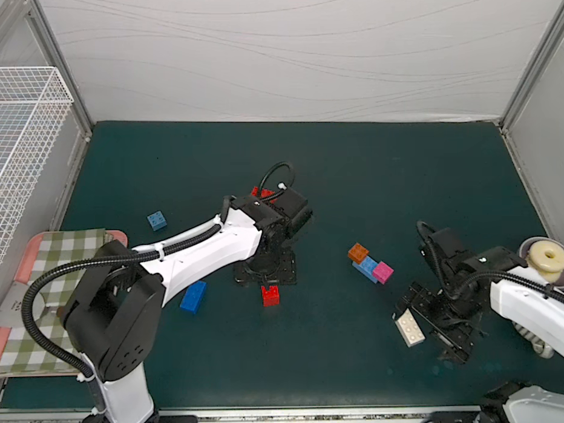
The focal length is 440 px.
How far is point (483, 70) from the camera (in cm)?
116.5
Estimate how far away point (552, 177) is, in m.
1.177
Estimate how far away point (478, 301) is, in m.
0.616
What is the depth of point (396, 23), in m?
1.051
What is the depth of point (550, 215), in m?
1.107
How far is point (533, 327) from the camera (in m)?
0.547
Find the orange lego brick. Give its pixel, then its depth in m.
(357, 253), 0.943 m
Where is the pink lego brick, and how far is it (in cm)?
(382, 272), 92.0 cm
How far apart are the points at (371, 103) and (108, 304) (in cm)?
92.0
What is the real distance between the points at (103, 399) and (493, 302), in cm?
52.2
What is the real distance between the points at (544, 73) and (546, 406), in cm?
82.5
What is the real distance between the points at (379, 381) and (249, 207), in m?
0.439
